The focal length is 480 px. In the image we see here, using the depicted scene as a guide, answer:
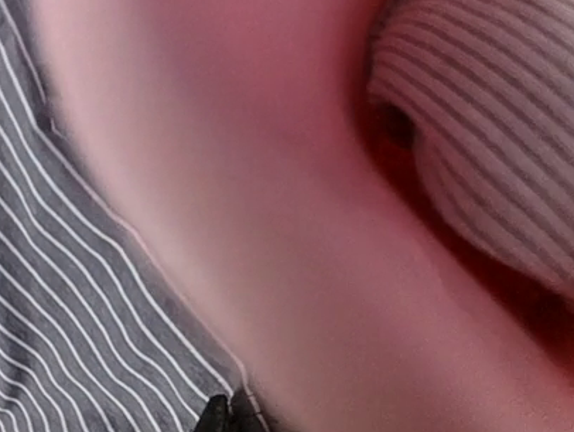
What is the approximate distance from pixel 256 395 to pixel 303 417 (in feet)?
0.038

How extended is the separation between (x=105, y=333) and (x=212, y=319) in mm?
31

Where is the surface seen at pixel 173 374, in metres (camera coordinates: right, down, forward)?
(-0.026, 0.038, 0.109)

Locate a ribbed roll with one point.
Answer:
(566,114)

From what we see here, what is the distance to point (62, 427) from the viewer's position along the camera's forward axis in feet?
0.387

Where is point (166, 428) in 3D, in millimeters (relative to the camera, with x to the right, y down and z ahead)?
(-29, 53, 110)

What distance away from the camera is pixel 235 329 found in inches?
4.06

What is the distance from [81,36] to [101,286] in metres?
0.067

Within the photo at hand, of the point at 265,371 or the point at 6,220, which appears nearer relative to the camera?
the point at 265,371

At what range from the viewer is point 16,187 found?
0.398 feet

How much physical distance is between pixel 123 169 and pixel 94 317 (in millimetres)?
39

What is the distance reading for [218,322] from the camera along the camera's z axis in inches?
4.10

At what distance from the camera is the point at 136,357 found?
0.366 feet

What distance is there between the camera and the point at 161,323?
0.359 feet

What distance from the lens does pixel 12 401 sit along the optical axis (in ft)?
0.403

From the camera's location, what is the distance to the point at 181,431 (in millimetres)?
109
